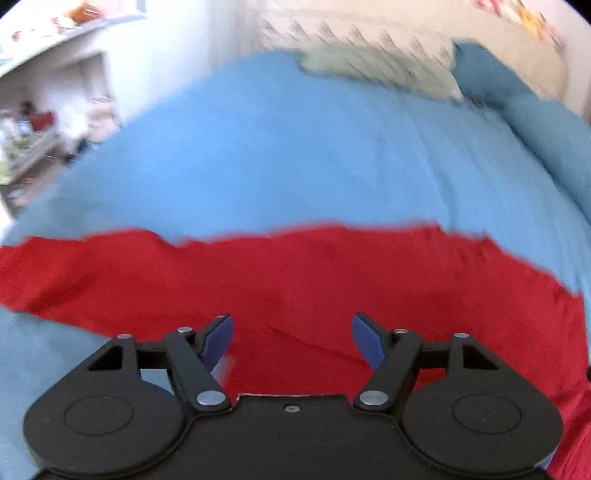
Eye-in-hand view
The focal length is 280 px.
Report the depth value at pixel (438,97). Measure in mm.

~837 millimeters

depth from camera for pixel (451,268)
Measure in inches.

~11.1 inches

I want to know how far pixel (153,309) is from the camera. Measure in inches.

~8.7 inches

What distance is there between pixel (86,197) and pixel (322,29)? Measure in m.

~1.367 meters

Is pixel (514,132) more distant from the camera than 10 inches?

Yes

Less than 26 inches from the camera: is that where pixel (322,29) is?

No

